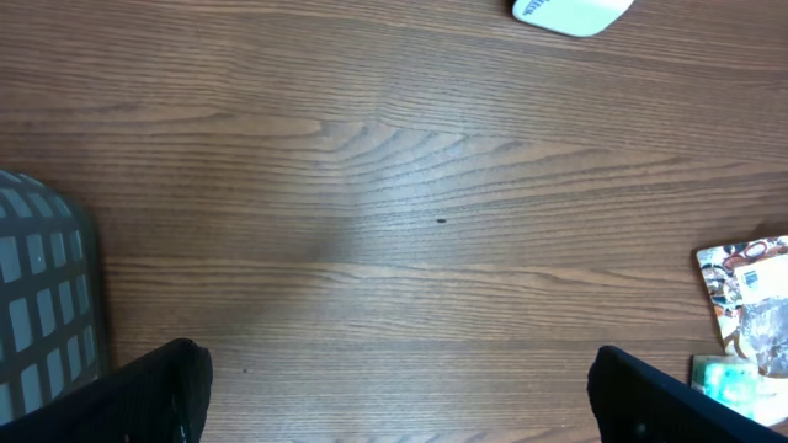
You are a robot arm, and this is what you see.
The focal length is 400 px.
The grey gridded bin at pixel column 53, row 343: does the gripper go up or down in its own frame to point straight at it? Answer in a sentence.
In the end effector's frame, pointing straight at the grey gridded bin at pixel column 53, row 343 requires the gripper to move down.
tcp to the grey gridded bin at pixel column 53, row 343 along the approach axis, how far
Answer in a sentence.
Ignoring sideways offset, the grey gridded bin is ahead of the fingertips along the approach axis by 105 mm.
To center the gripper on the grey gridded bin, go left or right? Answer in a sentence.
In this image, the grey gridded bin sits on the gripper's left.
